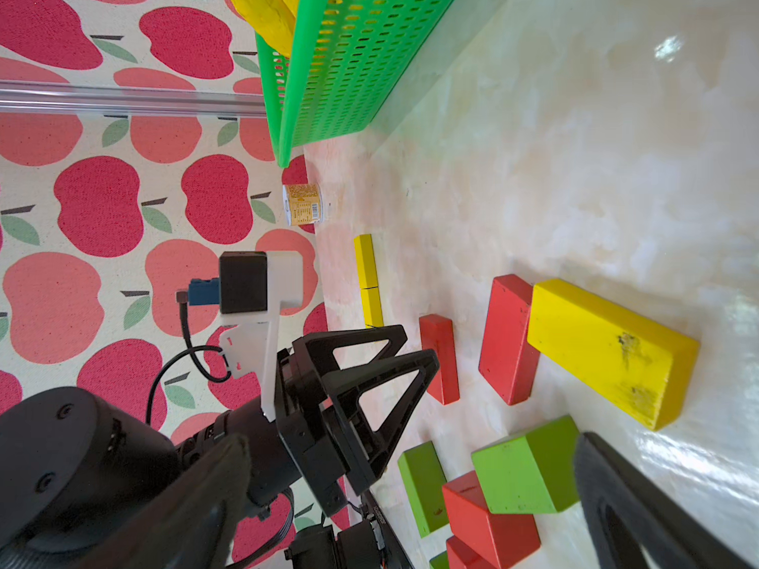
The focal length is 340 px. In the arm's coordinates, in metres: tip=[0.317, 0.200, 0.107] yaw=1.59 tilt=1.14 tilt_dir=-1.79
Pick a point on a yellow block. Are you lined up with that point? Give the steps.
Yellow block: at (611, 351)
Where the gripper would land if lowered straight down: (611, 379)
Gap right in the image ≈ -0.002 m
Gap up in the image ≈ 0.010 m
Image right, in the arm's axes = (cos(yaw), sin(yaw)) = (cos(1.59), sin(1.59)) = (-0.019, 1.000)
Image up, in the arm's axes = (-sin(yaw), cos(yaw)) = (-1.000, -0.019)
Move = gap right × image right + gap up × image up = -0.002 × (-0.019, 1.000) + 0.010 × (-1.000, -0.019) = (-0.010, -0.002) m
Target = tip + move = (0.317, 0.200) + (-0.010, -0.002) = (0.307, 0.198) m
Distance to move = √((-0.010)² + (-0.002)²) = 0.010 m
Lined up (within 0.02 m)? 0.010 < 0.02, so yes
